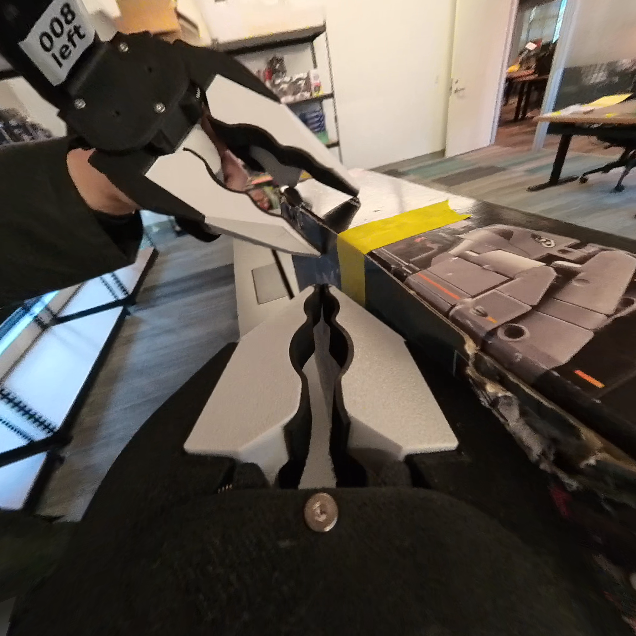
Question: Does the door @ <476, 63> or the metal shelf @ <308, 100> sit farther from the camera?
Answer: the door

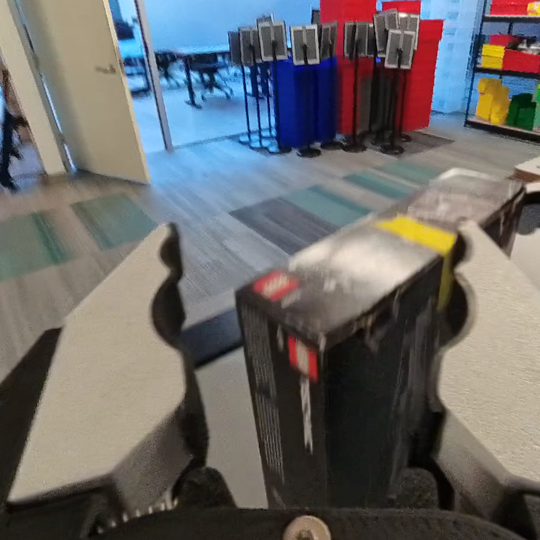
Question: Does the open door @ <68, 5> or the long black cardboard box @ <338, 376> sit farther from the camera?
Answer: the open door

